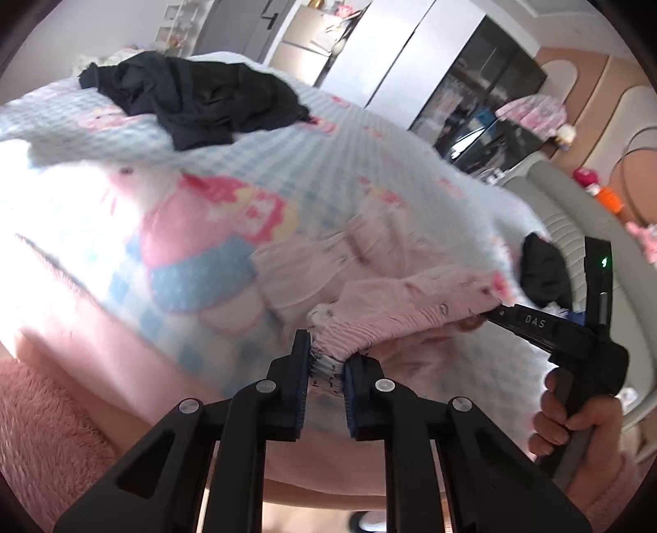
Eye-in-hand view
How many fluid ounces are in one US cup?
Eight fluid ounces.
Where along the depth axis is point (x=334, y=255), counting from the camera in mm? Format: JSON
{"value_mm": 228}
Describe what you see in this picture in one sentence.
A hand-held black gripper is gripping a pink garment over a bed with a patterned cover, with cupboards and a door in the background.
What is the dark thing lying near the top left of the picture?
It is a crumpled piece of black clothing.
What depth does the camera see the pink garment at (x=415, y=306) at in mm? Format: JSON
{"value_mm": 125}
